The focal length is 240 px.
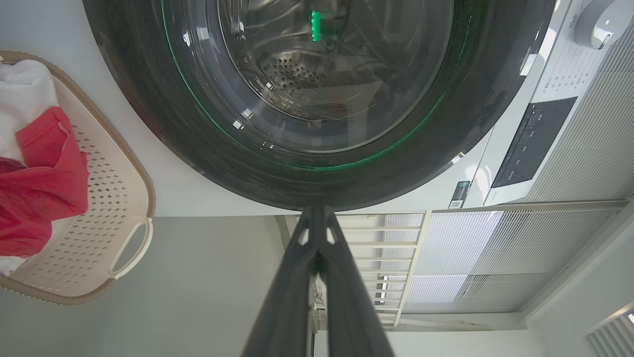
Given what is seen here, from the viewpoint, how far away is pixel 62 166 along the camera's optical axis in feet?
0.93

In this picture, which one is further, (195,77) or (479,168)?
(479,168)

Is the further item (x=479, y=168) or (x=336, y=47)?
(x=479, y=168)

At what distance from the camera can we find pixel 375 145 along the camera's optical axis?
1.181 feet

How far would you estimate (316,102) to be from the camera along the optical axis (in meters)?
0.37

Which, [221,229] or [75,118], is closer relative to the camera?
[75,118]

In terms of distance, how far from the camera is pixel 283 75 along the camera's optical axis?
35.7 centimetres

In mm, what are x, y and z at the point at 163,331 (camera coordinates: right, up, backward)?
(-419, -378, -635)

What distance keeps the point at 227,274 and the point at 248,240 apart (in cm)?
28.0

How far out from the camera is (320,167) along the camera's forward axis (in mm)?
381

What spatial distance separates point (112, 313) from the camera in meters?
0.49

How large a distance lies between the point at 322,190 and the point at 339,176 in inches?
1.41

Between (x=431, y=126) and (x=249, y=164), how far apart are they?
0.27 metres

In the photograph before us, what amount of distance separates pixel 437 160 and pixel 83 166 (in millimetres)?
500

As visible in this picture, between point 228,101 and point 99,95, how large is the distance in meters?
0.19

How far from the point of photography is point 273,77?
1.181 feet

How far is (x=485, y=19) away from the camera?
246 millimetres

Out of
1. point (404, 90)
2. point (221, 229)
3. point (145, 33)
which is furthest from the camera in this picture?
point (221, 229)

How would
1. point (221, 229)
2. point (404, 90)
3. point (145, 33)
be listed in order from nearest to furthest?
1. point (145, 33)
2. point (404, 90)
3. point (221, 229)

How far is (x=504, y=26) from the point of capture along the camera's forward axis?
0.24 meters

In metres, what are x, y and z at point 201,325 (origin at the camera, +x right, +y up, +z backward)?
(-0.399, -0.456, -0.806)

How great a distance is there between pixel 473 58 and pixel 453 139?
9.9 cm

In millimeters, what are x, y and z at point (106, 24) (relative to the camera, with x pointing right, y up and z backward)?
(-237, 187, -253)
